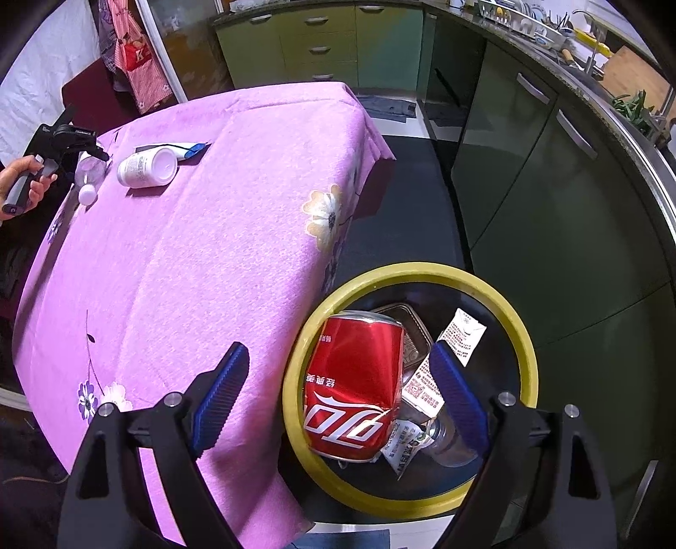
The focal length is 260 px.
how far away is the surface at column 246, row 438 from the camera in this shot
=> 145 millimeters
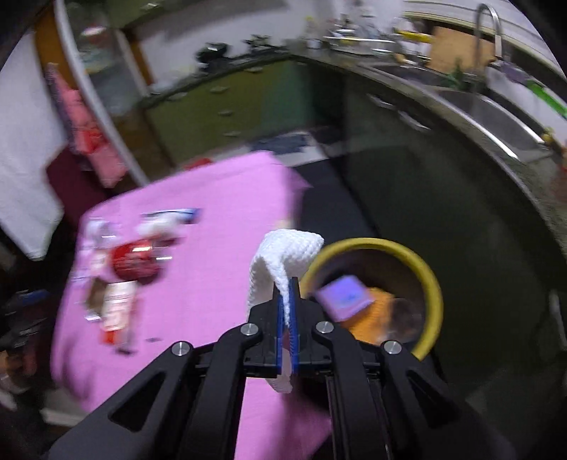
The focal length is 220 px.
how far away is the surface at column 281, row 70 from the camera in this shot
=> 1368 millimeters
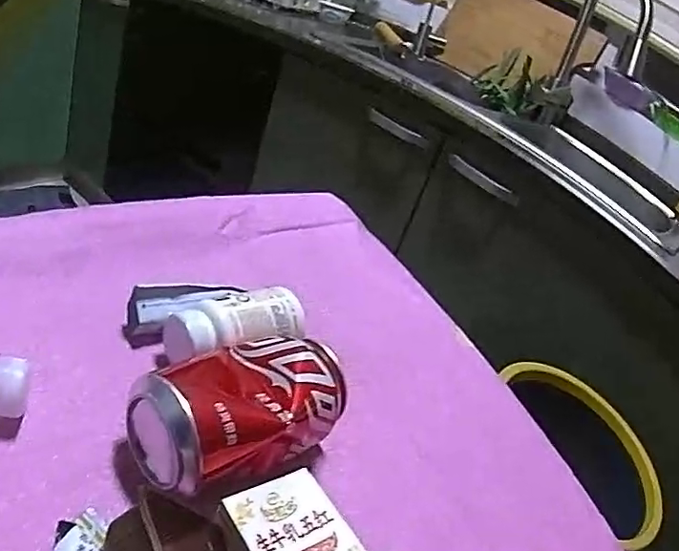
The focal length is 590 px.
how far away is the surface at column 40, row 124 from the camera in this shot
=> 1721 millimeters
